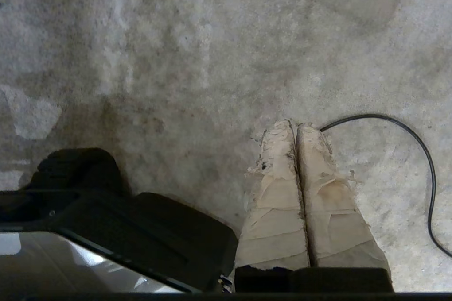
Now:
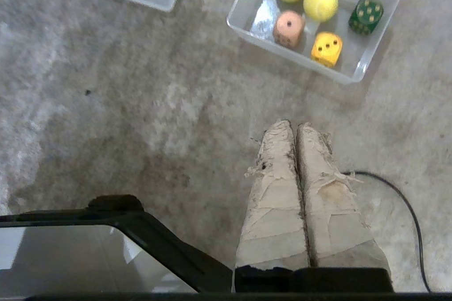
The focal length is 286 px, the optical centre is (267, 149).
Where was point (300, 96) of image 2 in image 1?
[303, 10]
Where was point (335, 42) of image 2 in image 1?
out of view
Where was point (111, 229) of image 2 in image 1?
[52, 235]
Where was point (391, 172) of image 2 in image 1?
[413, 115]
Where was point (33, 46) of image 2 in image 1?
out of view
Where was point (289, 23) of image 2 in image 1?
out of view
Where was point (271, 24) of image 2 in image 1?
out of view
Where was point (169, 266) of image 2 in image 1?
[139, 270]
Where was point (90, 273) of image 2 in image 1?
[42, 279]
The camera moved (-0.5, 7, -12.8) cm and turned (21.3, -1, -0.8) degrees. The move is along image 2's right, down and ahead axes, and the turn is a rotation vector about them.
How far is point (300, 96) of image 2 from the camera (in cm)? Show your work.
In image 1: (303, 10)
Lens distortion: small
Corrected for the turn = (303, 10) rotated by (-21.3, 1, 0.8) degrees = (305, 126)
Parallax in y = 126 - 96 = 30 px
Pixels from centre = 126 - 149 = -23 px
Depth = (focal length * move down - pixels from centre * move ahead) / parallax = (286 * 7 - (-23) * (-12.8)) / 30 = (2002 - 294.4) / 30 = 1707.6 / 30 = 56.9 cm
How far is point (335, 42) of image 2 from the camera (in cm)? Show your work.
In image 1: out of view, so can't triangulate
Depth ≈ 52.8 cm
